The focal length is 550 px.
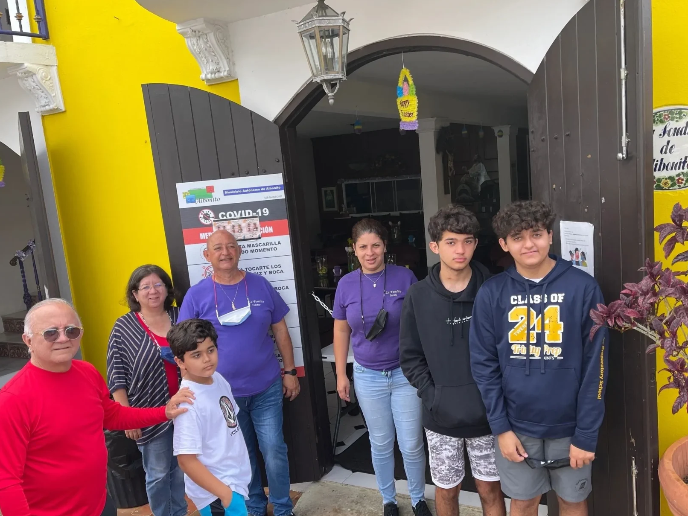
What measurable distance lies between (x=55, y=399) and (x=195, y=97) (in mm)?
2067

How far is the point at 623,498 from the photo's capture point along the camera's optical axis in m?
2.41

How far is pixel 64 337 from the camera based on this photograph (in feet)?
7.05

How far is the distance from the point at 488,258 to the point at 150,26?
17.4ft

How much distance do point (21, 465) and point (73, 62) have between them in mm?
3299

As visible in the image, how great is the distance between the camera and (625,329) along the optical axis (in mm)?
2151

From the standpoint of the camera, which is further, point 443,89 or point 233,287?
point 443,89

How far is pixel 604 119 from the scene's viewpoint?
2250mm

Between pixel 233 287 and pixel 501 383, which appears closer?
pixel 501 383

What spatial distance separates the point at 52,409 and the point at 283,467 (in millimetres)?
1474

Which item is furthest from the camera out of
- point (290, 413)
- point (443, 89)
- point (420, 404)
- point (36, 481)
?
point (443, 89)

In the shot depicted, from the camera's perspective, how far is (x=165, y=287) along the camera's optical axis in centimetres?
325

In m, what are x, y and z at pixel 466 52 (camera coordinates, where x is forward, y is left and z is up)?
(2.96, -0.65, 1.09)

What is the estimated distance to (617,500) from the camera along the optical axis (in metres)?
2.45

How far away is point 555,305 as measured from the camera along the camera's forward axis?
217 centimetres

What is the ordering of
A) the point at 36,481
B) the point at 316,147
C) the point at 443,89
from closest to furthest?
the point at 36,481 → the point at 443,89 → the point at 316,147

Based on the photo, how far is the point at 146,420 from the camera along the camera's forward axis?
8.49 feet

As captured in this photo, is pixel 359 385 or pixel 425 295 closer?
pixel 425 295

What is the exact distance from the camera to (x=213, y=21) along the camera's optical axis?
3.53 m

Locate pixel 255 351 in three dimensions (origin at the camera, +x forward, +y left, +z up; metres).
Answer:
(3.15, 0.50, -0.53)

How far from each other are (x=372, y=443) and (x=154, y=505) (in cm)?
137

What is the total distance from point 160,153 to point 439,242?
2116mm

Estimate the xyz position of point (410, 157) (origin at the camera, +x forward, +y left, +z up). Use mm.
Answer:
(9337, -1121, 1690)
